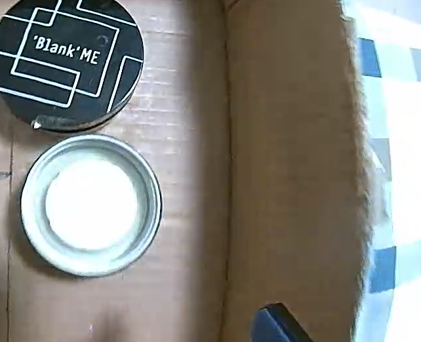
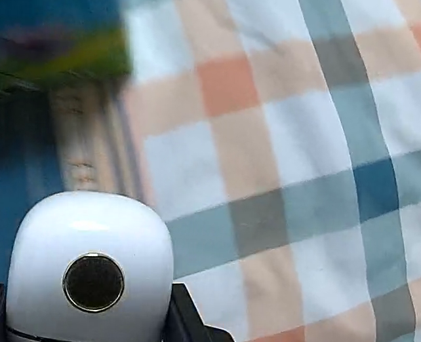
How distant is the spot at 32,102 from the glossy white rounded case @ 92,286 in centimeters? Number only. 11.5
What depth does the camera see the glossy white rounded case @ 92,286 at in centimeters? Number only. 9.7
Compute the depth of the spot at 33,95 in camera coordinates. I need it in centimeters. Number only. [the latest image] 17.8
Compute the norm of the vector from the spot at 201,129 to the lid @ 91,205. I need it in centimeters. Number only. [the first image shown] 7.6
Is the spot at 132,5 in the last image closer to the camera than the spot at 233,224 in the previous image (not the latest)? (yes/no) yes
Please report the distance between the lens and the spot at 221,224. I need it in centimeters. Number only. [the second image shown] 17.7
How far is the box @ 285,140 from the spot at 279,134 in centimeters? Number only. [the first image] 0.5
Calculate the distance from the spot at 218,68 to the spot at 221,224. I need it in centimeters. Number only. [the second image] 7.1
